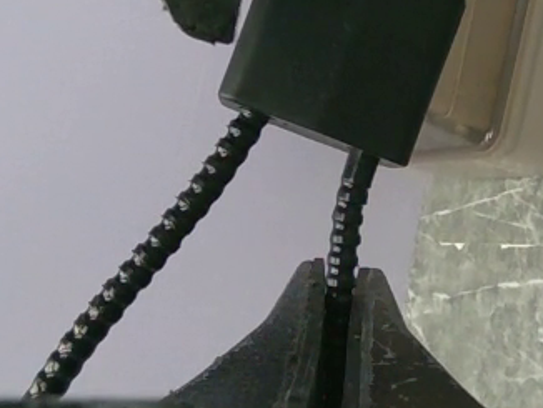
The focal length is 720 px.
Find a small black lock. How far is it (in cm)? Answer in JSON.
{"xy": [348, 27], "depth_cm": 11.5}
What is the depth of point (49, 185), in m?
0.678
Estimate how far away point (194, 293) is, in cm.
74.5
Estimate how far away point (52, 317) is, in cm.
67.5
